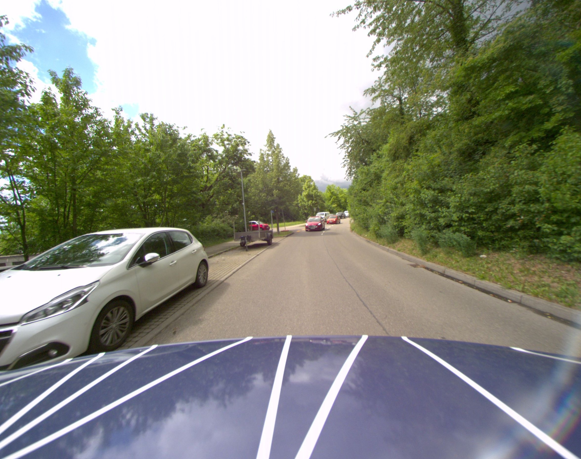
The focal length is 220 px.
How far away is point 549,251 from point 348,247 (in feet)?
29.9

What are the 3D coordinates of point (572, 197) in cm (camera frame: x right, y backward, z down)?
(456, -363, -51)

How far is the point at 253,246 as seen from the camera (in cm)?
1452

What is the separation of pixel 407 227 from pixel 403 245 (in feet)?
4.03

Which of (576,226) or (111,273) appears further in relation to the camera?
(576,226)

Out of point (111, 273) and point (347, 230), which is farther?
point (347, 230)

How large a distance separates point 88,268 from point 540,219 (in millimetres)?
8263

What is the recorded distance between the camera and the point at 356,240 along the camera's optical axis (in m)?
16.1

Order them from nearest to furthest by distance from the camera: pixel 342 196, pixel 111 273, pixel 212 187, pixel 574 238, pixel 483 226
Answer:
pixel 111 273 < pixel 574 238 < pixel 483 226 < pixel 212 187 < pixel 342 196

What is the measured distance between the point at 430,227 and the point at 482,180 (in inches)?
93.3

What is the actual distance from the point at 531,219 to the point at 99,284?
282 inches

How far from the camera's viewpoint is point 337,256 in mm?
10039

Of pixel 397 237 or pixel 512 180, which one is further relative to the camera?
pixel 397 237

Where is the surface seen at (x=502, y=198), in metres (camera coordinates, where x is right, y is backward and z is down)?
(4.91, -5.20, -0.71)

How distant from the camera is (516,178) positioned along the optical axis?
4.75 meters

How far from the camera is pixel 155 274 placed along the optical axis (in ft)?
12.0

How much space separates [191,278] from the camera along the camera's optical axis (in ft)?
15.5

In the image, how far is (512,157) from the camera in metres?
5.22

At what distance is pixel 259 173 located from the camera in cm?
1948

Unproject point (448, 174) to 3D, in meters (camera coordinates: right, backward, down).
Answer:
(4.78, -6.78, -1.65)

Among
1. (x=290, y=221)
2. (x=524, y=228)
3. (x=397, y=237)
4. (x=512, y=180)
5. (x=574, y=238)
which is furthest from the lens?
(x=290, y=221)

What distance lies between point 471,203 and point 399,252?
412cm

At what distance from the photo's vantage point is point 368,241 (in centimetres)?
1370
